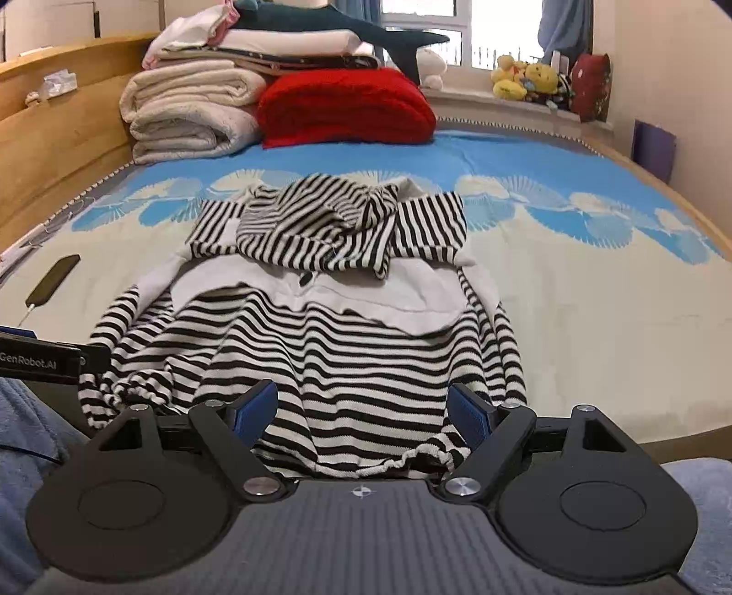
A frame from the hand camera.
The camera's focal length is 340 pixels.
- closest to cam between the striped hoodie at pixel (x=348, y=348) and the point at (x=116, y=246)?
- The striped hoodie at pixel (x=348, y=348).
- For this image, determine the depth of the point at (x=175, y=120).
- 97.2 cm.
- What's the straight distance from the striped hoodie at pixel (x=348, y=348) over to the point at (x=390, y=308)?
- 7.7 cm.
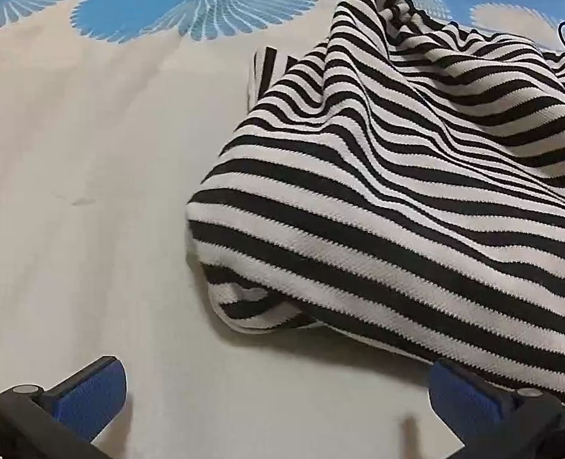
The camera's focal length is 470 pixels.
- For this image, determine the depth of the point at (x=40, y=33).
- 40.9 cm.
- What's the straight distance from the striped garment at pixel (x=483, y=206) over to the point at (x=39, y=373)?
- 21.0 cm.
